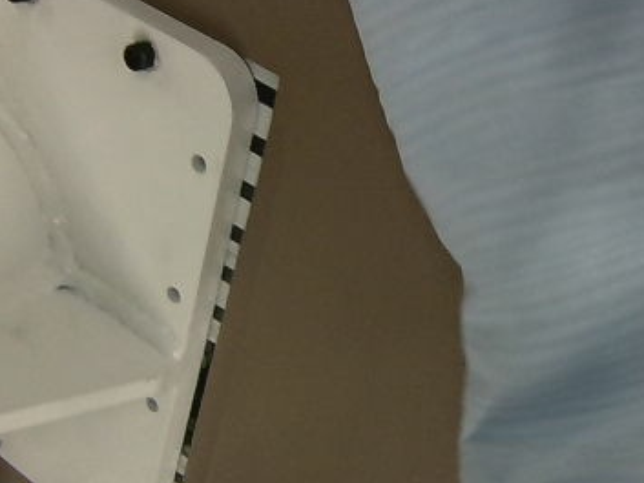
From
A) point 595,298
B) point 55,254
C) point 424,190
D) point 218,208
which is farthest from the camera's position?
point 55,254

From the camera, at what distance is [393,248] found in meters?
0.29

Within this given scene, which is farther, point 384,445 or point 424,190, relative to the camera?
point 384,445

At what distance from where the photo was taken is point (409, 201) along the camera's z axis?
27.6cm

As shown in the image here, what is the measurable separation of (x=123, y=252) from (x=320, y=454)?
0.367 feet

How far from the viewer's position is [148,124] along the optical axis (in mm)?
308

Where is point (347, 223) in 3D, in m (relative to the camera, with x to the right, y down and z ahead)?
(0.009, -0.006, 0.293)

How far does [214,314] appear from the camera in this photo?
13.60 inches

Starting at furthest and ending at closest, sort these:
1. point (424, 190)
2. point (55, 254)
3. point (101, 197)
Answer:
1. point (55, 254)
2. point (101, 197)
3. point (424, 190)

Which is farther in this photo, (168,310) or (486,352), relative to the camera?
(168,310)

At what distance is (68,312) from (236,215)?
0.09m

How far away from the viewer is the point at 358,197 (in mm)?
287

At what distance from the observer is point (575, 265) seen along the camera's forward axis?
22.9 cm

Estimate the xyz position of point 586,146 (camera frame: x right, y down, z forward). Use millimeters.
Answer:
(70, -25, 217)

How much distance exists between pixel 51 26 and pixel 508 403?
8.28 inches

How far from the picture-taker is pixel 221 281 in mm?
336

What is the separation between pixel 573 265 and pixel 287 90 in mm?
115

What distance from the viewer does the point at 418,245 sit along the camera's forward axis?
0.922 feet

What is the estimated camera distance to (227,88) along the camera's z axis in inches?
11.16

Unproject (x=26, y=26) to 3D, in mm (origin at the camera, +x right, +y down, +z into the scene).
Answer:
(-110, -81, 322)

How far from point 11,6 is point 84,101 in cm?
4.5

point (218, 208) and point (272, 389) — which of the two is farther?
point (272, 389)

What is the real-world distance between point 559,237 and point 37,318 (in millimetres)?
214
